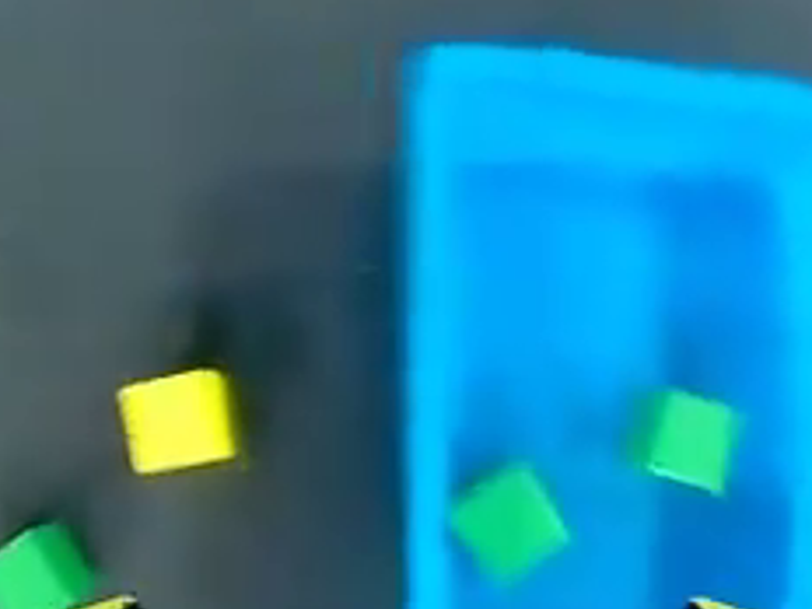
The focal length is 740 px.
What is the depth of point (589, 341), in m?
0.276
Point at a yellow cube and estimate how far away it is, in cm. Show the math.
Location: (180, 421)
Edges: (171, 377), (186, 467)
Apparent size = sqrt((186 - 171)**2 + (467 - 377)**2) = 91 px
Physical size ~ 3.0 cm
Distance from the camera = focal length * physical size / apparent size = 740 * 3.0 / 91 = 24.4 cm
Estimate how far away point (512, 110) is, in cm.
23.5
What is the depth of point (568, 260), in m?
0.277
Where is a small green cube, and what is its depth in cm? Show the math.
Location: (505, 516)
Edges: (470, 548), (549, 495)
Apparent size = sqrt((549 - 470)**2 + (548 - 495)**2) = 95 px
Physical size ~ 3.1 cm
Distance from the camera = focal length * physical size / apparent size = 740 * 3.1 / 95 = 24.1 cm
